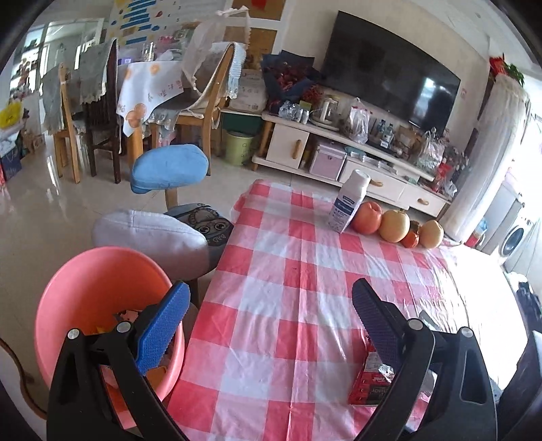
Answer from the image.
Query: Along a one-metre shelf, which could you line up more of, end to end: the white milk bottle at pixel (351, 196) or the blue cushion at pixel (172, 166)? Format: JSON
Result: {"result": "the white milk bottle"}
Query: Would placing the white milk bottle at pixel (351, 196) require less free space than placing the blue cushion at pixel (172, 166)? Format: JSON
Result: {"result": "yes"}
